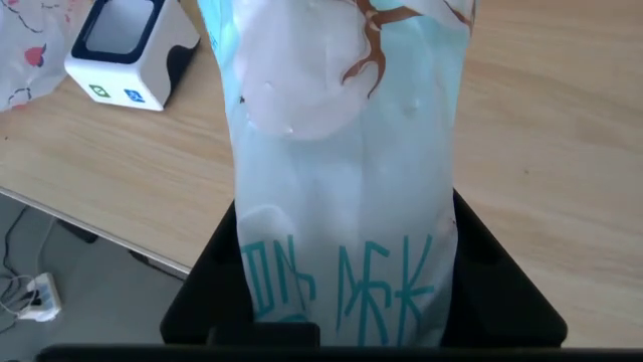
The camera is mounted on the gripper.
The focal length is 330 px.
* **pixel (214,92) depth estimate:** 33.6 cm.
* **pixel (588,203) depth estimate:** 23.6 cm.
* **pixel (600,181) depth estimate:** 24.1 cm.
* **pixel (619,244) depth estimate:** 22.4 cm.
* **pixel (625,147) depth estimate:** 24.7 cm.
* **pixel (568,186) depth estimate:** 24.3 cm.
